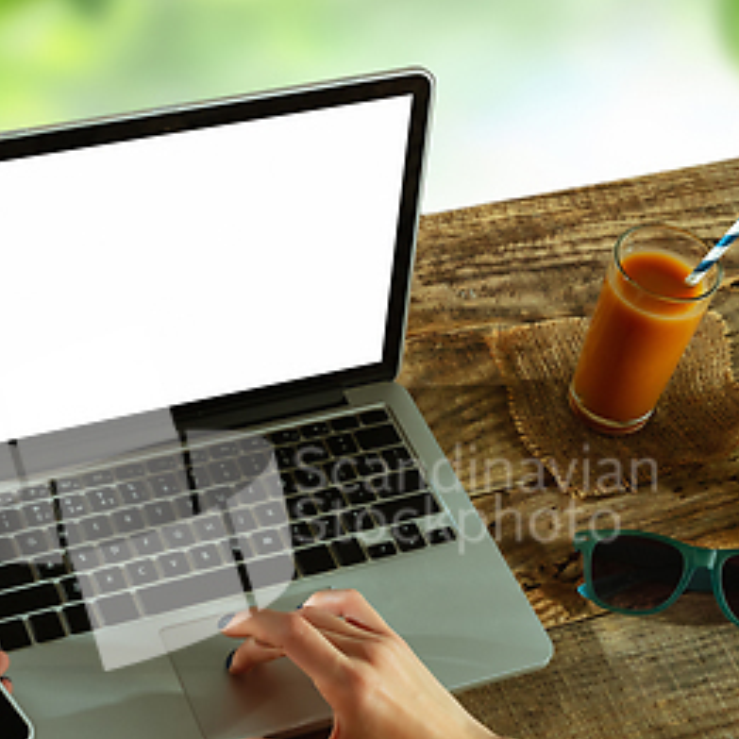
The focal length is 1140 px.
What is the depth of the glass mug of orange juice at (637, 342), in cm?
101.2
